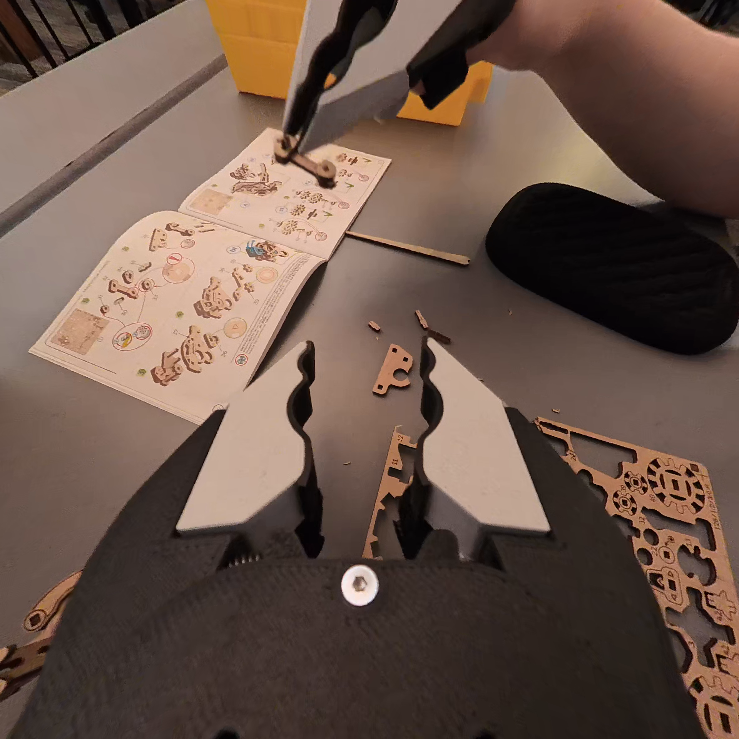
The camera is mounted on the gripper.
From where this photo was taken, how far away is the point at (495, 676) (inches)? 1.6 inches
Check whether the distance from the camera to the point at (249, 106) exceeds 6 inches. Yes
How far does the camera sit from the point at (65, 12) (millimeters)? 2209 millimeters
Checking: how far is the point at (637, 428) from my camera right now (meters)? 0.192 meters
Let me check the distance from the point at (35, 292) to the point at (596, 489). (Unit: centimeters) 38.7 centimeters
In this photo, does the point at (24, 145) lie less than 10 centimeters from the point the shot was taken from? No
